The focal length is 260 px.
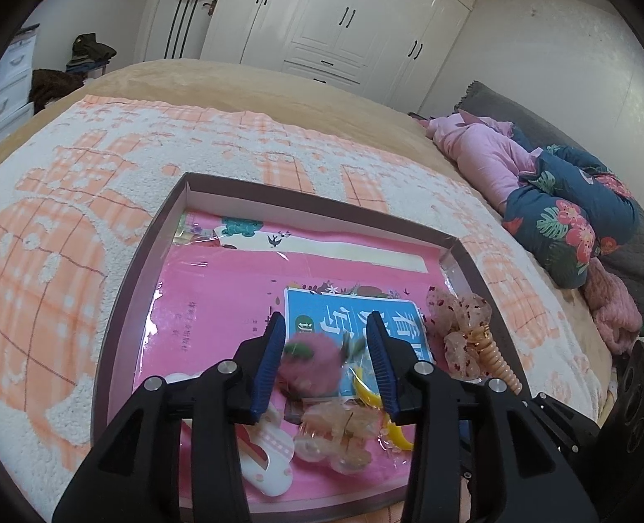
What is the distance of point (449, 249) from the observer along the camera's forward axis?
284 millimetres

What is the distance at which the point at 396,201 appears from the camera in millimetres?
351

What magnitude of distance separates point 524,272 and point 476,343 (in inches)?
14.47

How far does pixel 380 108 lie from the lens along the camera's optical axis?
49.53 inches

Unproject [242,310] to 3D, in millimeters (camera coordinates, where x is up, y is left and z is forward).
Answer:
(-33, 53, 163)

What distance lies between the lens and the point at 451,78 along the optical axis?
1893 millimetres

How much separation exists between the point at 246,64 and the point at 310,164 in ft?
7.571

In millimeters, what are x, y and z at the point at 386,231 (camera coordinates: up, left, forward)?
(32, -67, 258)

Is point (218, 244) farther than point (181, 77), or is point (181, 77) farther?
point (181, 77)

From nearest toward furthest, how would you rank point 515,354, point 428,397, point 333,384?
point 428,397, point 333,384, point 515,354

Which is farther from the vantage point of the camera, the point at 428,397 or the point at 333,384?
the point at 333,384

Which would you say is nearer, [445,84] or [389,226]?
[389,226]

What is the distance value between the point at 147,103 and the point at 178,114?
11.3cm

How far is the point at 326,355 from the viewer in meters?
0.128

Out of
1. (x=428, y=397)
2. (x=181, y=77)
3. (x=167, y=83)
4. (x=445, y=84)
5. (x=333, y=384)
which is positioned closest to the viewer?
(x=428, y=397)

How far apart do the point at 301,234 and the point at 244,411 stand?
18.4 centimetres

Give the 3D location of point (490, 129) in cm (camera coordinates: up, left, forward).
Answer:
(48.8, -62.3, 70.0)

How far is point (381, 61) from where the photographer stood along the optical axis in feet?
6.320

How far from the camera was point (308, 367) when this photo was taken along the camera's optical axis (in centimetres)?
12.4

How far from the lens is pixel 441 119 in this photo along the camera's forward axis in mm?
1107

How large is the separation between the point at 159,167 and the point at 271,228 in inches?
6.11

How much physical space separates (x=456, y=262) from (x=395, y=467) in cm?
23.3

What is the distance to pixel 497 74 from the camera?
4.501ft
